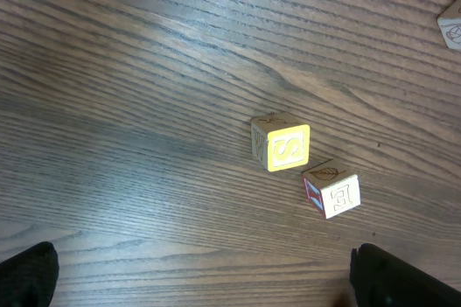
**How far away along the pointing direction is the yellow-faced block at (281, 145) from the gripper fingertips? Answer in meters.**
About 0.10 meters, forward only.

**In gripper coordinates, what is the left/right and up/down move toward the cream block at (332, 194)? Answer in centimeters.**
Go 10 centimeters right and 5 centimeters down.

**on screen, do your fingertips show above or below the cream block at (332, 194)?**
In the 2D image, the fingertips are below the cream block at (332, 194).

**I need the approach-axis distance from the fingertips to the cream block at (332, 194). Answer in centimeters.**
It's 11 centimeters.

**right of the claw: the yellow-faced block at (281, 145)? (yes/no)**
yes

